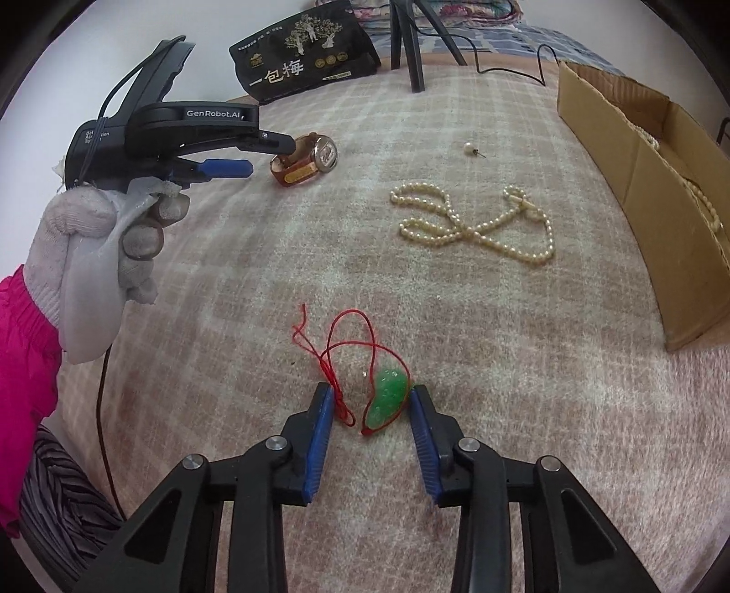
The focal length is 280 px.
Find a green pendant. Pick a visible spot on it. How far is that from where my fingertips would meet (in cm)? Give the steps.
Where the fingertips would meet: pixel (369, 394), depth ≈ 12.9 cm
Green pendant: pixel (391, 383), depth ≈ 12.2 cm
Ahead = object depth - fingertip depth = 12.2 - 12.9 = -0.7 cm
Right of the fingertips ≈ 1.0 cm
Down from the fingertips ≈ -0.7 cm
Total distance = √(ahead² + right² + down²) = √((-0.7)² + 1.0² + (-0.7)²) = 1.4 cm
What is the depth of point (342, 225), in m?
0.170
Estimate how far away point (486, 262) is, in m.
0.133
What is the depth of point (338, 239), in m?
0.167
